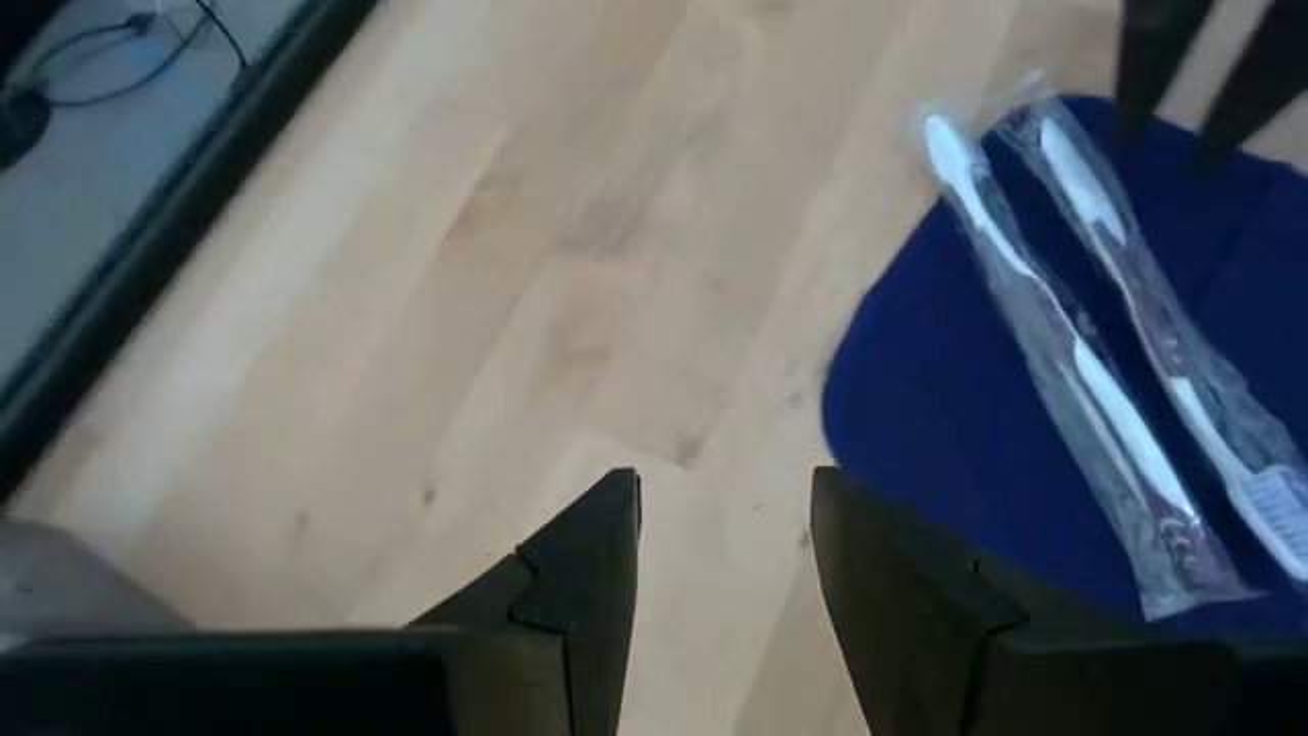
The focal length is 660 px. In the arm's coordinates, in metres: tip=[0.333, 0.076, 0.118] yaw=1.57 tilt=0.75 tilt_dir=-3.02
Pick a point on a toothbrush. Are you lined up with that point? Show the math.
Toothbrush: at (961, 166)
Where the gripper would land if it went straight down: (730, 573)
Offset right in the picture ≈ 0.098 m
Offset up in the picture ≈ 0.154 m
Picture right, in the arm's axes = (cos(yaw), sin(yaw)) = (cos(1.57), sin(1.57)) = (0.001, 1.000)
Picture up, in the arm's axes = (-sin(yaw), cos(yaw)) = (-1.000, 0.001)
Move = offset right × picture right + offset up × picture up = 0.098 × (0.001, 1.000) + 0.154 × (-1.000, 0.001) = (-0.154, 0.098) m
Goal = tip + move = (0.333, 0.076) + (-0.154, 0.098) = (0.179, 0.174) m
Distance to move = √((-0.154)² + 0.098²) = 0.183 m
Lined up (within 0.02 m)? 0.183 ≥ 0.02, so no
